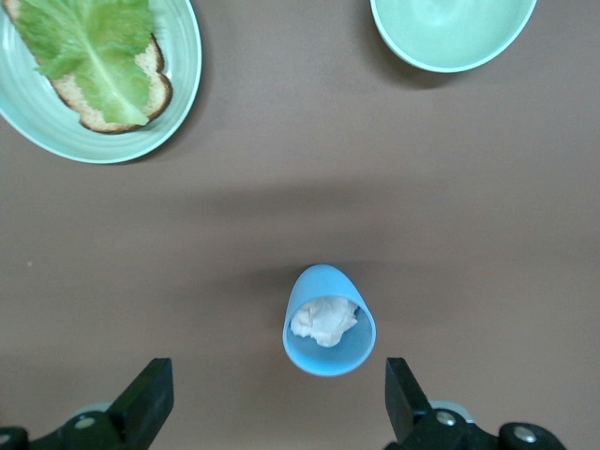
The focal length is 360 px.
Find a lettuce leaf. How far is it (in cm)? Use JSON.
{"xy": [90, 39], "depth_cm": 30.3}
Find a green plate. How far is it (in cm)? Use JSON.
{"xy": [32, 107], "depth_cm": 33.5}
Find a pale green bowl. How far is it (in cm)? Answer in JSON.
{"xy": [438, 35], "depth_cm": 33.2}
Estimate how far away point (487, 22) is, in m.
0.320
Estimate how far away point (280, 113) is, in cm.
35.6
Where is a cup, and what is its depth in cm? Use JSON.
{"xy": [322, 280], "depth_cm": 33.8}
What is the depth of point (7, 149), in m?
0.358
